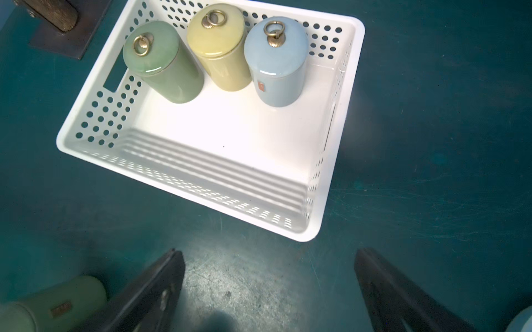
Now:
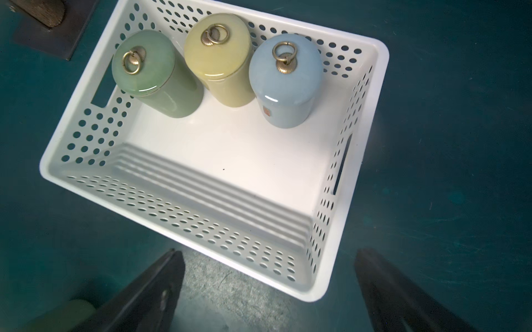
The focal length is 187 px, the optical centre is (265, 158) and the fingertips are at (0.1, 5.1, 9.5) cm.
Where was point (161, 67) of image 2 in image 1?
[167, 49]
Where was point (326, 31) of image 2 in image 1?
[310, 13]
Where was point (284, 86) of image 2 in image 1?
[275, 58]
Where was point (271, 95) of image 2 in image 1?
[265, 69]
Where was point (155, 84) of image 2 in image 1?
[161, 64]
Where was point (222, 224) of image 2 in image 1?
[223, 194]
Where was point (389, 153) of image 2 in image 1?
[373, 124]
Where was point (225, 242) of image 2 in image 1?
[226, 204]
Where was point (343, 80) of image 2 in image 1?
[329, 62]
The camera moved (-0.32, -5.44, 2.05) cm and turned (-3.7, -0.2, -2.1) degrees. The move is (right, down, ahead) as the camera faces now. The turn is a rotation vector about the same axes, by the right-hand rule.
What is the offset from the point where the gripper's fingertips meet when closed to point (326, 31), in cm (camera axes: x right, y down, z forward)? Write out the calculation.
Same point in image 1: (310, 13)
Lens distortion: small, but non-square pixels can throw off triangulation
Depth by eye ≈ 20.2 cm
Right of the camera ≈ 6.6 cm
Down from the camera ≈ -12.9 cm
Offset = (right, down, depth) - fingertips = (6.6, -12.9, 20.2) - (0.1, 5.1, 9.5) = (6.5, -18.0, 10.7) cm
Between the fingers? no
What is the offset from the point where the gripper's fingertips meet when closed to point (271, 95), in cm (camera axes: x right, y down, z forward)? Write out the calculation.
Same point in image 1: (265, 69)
Lens distortion: small
Without the rotation = (265, 69) rotated by (3.7, 0.2, 2.1) degrees = (269, 54)
Shift in y = 54 - 95 = -41 px
Pixels from centre = 54 - 158 = -104 px
Depth = (focal length × move down - pixels from centre × move ahead) / shift = (187 × (-5.44) - (-104) × 2.05) / (-41) = (-1017.28 - (-213.2)) / (-41) = -804.08 / (-41) = 19.6 cm
Right of the camera ≈ 0.6 cm
Down from the camera ≈ -6.2 cm
Offset = (right, down, depth) - fingertips = (0.6, -6.2, 19.6) - (0.1, 5.1, 9.5) = (0.5, -11.3, 10.1) cm
Between the fingers? no
